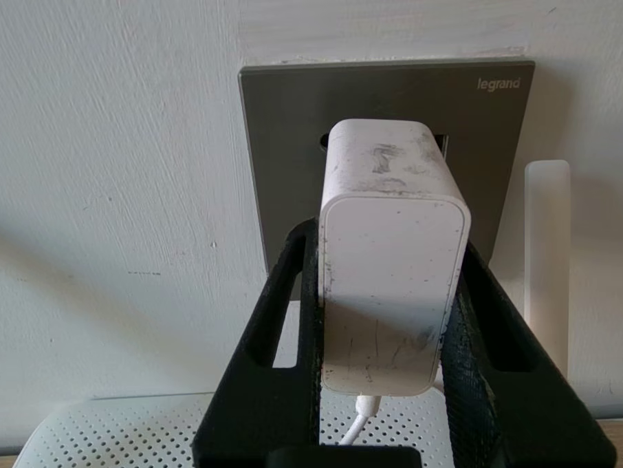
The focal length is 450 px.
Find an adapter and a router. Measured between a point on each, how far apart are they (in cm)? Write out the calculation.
Adapter: at (392, 275), depth ≈ 9.6 cm
Router: at (122, 440), depth ≈ 21.4 cm
Gap in the image plane ≈ 14.3 cm
Depth gap = 21.4 - 9.6 = 11.8 cm
Distance = √(gap in the image plane² + depth gap²) = √(14.3² + 11.8²) = 18.5 cm
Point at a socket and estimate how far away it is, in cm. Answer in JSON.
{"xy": [280, 138], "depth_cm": 14.4}
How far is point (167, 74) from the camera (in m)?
0.14
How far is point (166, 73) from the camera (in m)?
0.14
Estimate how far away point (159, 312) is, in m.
0.20
